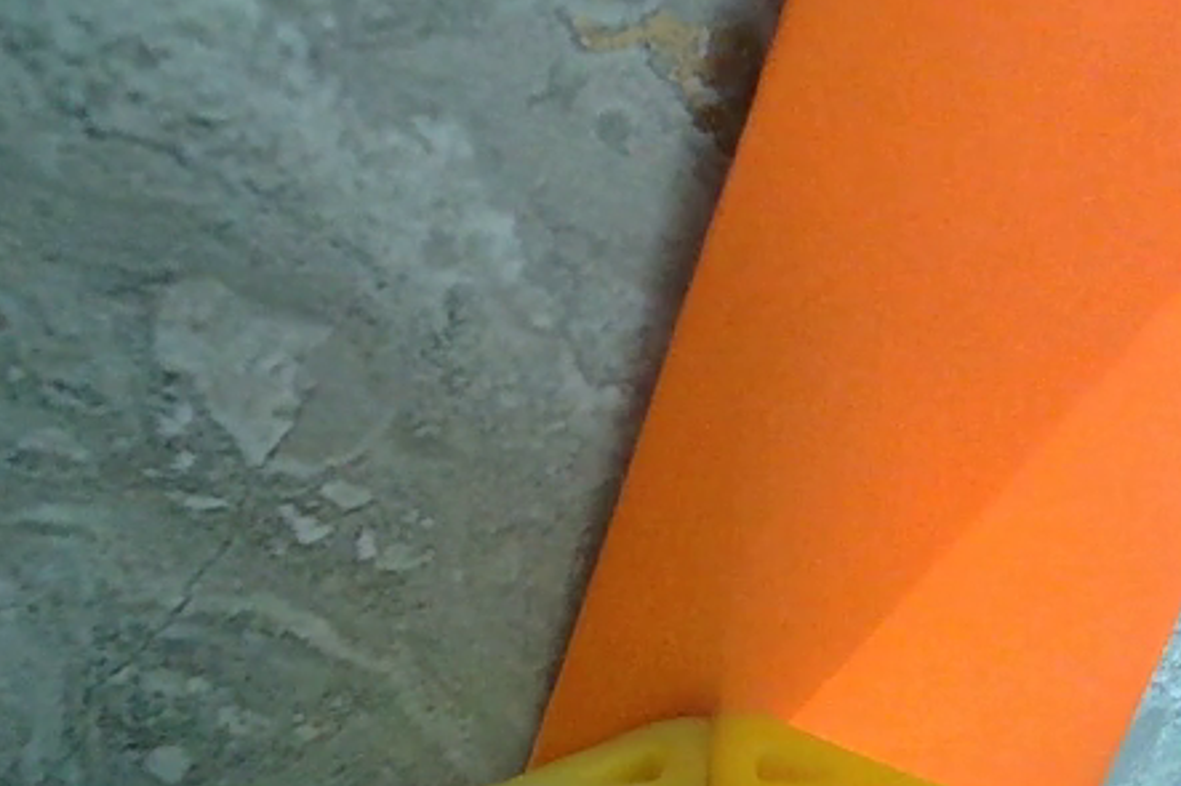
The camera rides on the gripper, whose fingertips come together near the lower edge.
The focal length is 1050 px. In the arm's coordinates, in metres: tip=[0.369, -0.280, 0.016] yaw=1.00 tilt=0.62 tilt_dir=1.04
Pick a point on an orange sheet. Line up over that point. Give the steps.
Orange sheet: at (1102, 46)
Going straight down, the gripper lands at: (696, 769)
Error right in the picture ≈ 0.041 m
Error up in the picture ≈ 0.060 m
Picture right, in the arm's axes = (cos(yaw), sin(yaw)) = (cos(1.00), sin(1.00)) = (0.540, 0.841)
Picture up, in the arm's axes = (-sin(yaw), cos(yaw)) = (-0.841, 0.540)
Move = error right · picture right + error up · picture up = 0.041 · (0.540, 0.841) + 0.060 · (-0.841, 0.540) = (-0.028, 0.067) m
Goal = tip + move = (0.369, -0.280) + (-0.028, 0.067) = (0.341, -0.213) m
Distance to move = √((-0.028)² + 0.067²) = 0.073 m
Already lined up (within 0.02 m)? 0.073 ≥ 0.02, so no
